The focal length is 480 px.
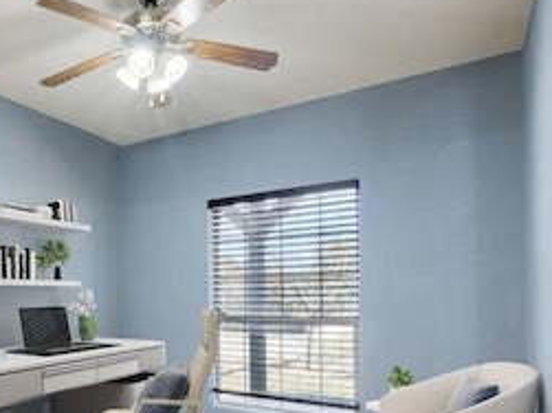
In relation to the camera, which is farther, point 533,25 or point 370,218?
point 370,218

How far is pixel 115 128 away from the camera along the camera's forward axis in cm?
405

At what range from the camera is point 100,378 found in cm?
278

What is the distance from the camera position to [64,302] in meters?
3.52

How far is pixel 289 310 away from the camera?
12.8ft

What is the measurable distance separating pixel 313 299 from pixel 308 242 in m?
0.44

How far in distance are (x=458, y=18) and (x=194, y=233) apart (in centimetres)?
215

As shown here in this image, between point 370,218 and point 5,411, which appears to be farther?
point 370,218

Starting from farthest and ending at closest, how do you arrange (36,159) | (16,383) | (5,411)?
(36,159)
(5,411)
(16,383)

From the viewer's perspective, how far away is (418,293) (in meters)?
3.61

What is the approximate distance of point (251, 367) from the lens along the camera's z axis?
12.9 ft

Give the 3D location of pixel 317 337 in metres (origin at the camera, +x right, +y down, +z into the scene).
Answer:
(0.26, 1.02, 3.83)

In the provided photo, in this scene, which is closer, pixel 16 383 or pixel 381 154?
pixel 16 383

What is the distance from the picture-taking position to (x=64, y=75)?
2.40 metres

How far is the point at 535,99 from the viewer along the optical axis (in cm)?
292

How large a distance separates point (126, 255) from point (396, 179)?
2.25 m

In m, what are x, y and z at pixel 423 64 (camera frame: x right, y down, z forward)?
(0.78, -0.82, 3.68)

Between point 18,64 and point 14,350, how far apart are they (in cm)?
183

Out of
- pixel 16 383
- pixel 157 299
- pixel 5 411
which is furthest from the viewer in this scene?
pixel 157 299

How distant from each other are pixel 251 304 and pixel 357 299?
2.59 feet

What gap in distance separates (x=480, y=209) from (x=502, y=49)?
3.05 feet

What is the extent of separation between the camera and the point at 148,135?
430cm

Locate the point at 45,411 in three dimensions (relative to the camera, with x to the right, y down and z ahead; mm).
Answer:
(-1713, 1543, 3100)
